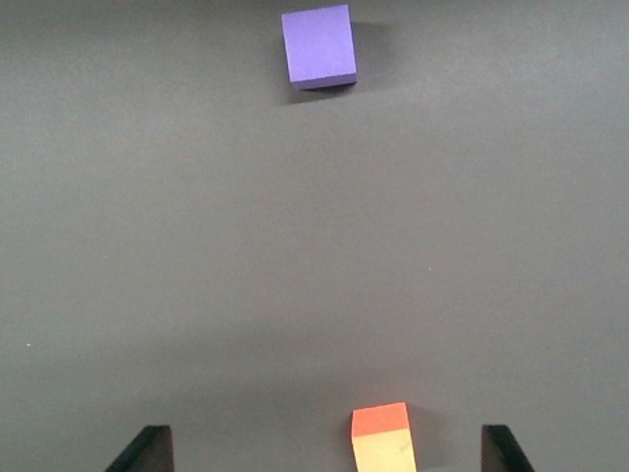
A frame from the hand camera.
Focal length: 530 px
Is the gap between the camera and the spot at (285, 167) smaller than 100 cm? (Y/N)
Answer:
Y.
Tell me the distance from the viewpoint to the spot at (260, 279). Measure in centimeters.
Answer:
57.5 cm.
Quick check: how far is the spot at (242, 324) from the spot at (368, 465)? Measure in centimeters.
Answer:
20.2 cm.
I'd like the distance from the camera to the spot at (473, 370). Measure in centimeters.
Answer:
56.6 cm.
